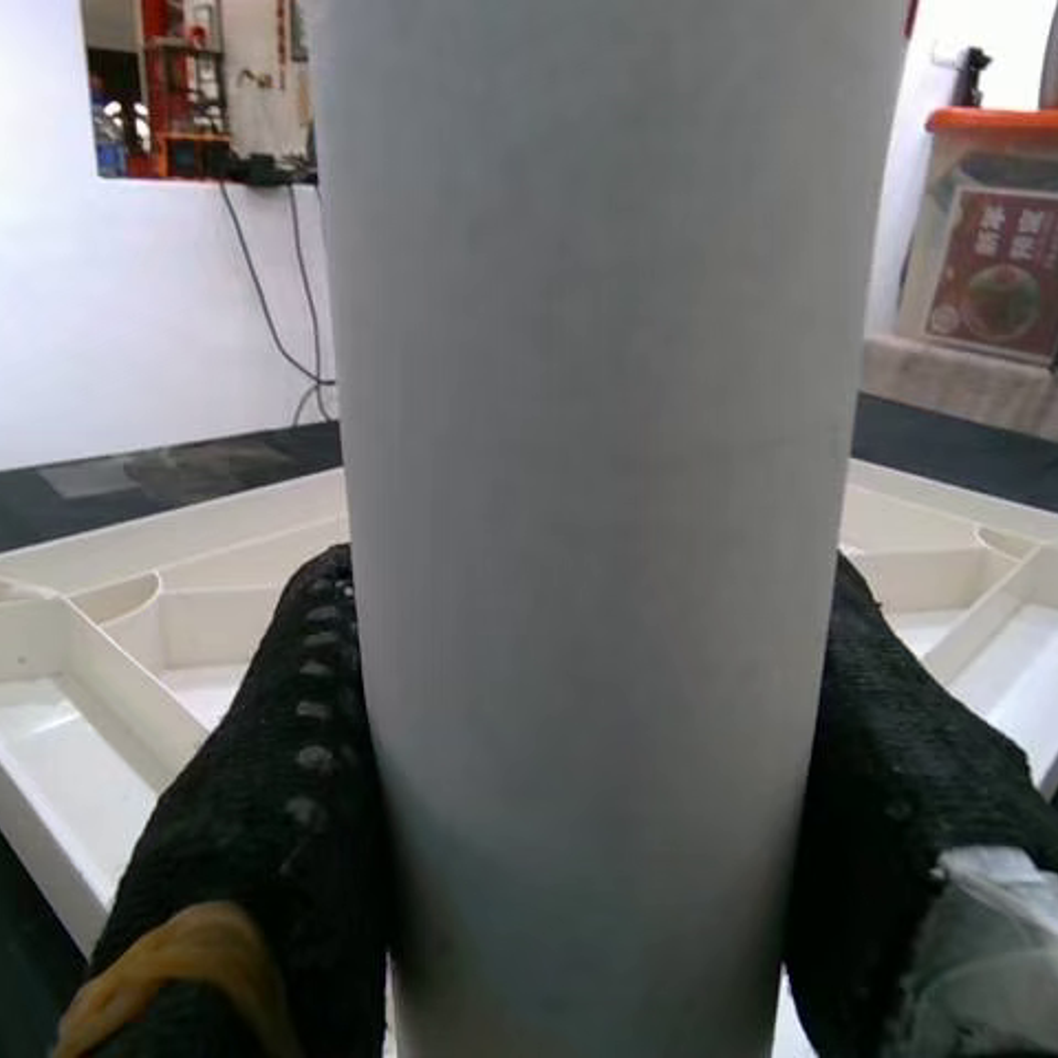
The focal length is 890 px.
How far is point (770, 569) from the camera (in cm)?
5.5
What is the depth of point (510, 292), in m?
0.051
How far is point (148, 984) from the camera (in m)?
0.054
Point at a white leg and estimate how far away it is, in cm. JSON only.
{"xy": [600, 203], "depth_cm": 4.9}
